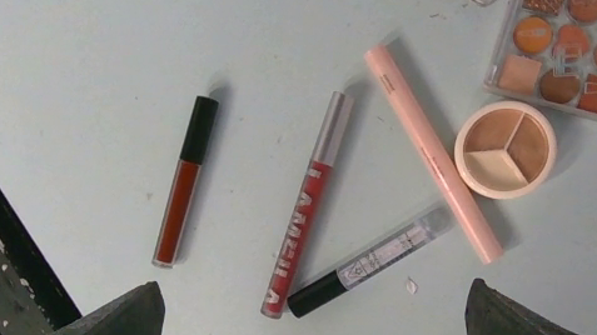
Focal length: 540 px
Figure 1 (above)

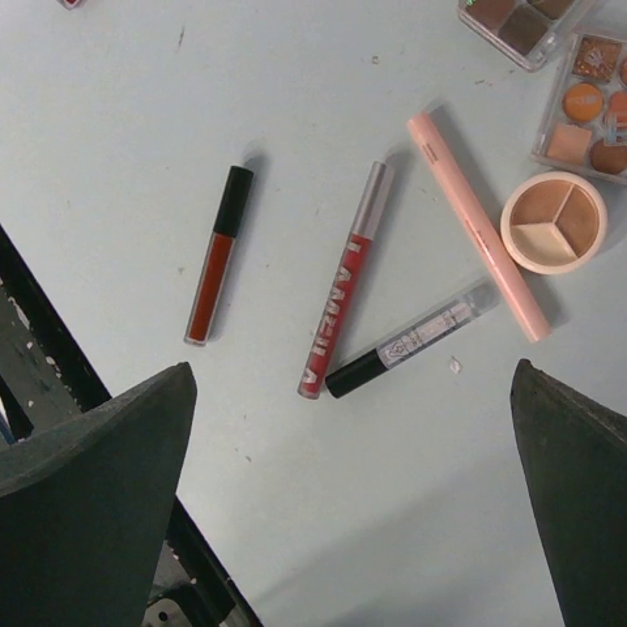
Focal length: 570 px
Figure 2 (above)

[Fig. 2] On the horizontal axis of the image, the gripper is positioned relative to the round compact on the left.
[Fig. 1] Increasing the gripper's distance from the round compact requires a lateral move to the left.
